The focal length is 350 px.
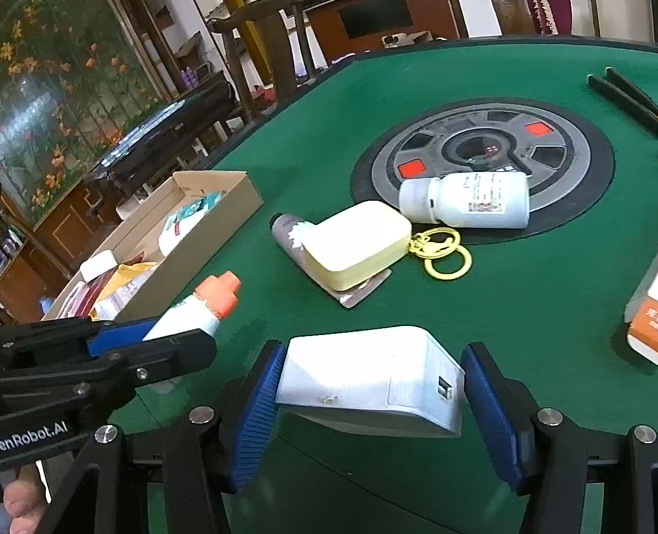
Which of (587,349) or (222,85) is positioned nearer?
(587,349)

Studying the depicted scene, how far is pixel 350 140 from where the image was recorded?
0.37m

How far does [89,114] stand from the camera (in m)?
2.31

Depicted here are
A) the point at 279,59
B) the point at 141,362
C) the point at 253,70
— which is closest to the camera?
the point at 141,362

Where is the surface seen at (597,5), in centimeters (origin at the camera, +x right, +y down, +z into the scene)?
(147.6, -151.3, 108.3)

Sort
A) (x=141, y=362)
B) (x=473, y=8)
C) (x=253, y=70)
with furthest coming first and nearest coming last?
(x=253, y=70), (x=473, y=8), (x=141, y=362)

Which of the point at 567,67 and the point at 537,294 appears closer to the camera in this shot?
the point at 537,294

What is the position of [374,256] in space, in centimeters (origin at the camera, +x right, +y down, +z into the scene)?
(2.6, -0.6, 19.8)

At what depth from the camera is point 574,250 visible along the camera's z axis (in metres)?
0.16

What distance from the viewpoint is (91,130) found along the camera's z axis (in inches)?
93.11

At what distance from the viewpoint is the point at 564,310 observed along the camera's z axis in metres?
0.14

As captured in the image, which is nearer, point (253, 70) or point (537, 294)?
point (537, 294)

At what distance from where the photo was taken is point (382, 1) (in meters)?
1.81

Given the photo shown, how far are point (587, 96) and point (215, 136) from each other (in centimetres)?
288.3

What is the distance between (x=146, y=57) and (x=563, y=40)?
3.52m

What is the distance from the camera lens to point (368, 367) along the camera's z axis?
0.290 ft

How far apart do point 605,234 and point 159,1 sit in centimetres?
408.4

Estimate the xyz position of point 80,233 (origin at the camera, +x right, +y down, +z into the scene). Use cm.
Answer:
(-211.1, -25.9, 236.0)

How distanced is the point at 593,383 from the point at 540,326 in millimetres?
41

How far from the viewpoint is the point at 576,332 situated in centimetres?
13.3

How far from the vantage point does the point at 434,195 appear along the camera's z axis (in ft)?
0.65

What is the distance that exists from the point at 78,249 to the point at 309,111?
2.79 metres

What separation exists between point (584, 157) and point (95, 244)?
2054 millimetres
